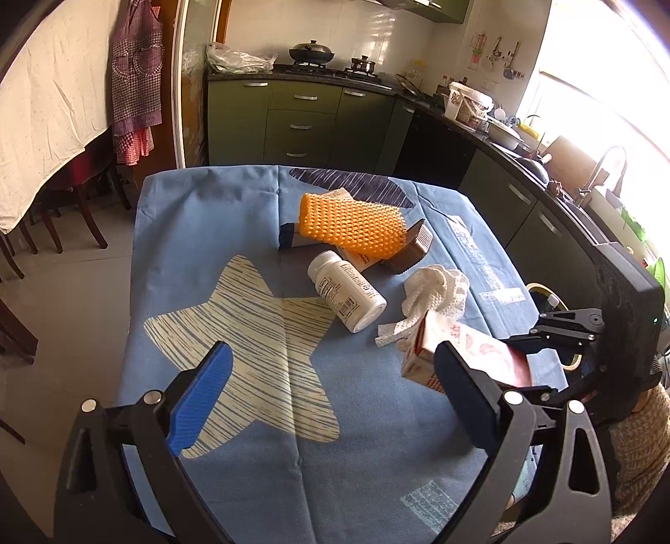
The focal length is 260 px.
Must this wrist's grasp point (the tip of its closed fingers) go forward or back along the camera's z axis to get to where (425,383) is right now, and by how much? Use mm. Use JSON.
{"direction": "forward", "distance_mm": 44}

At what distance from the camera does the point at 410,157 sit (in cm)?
146.9

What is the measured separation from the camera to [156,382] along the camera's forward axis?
0.610 feet

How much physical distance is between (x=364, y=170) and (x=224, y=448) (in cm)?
206.5

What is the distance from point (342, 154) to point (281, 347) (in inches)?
72.47

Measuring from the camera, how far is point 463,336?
176 millimetres

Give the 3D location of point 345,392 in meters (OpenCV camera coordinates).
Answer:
(0.012, 0.110, 0.223)

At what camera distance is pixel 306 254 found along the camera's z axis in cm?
32.8

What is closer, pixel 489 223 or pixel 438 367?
pixel 438 367

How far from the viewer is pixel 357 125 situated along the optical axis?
1.627 m

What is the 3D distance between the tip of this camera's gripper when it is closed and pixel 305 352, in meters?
0.123

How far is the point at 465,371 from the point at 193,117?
63.14 inches

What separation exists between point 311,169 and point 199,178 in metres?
0.199

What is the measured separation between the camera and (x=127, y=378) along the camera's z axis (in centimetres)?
17.6

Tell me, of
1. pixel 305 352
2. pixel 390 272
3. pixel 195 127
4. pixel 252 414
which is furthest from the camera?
pixel 195 127

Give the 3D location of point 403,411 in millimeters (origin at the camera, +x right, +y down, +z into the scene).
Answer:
(69, 132, 217)

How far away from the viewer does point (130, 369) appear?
18.4cm

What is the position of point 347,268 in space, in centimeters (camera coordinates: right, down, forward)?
(1.6, -0.6, 26.4)

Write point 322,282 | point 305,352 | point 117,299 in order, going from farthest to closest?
1. point 117,299
2. point 322,282
3. point 305,352

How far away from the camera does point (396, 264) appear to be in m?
0.316

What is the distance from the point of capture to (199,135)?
4.285 ft

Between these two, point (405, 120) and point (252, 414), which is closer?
point (252, 414)

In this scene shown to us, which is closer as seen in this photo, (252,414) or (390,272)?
(252,414)

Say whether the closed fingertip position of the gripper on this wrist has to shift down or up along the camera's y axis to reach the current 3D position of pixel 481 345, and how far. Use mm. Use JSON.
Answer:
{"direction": "down", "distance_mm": 21}

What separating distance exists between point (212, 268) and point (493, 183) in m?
1.103

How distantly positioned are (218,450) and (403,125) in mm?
1838

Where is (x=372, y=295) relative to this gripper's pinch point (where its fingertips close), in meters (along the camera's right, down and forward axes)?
(0.038, -0.015, 0.115)
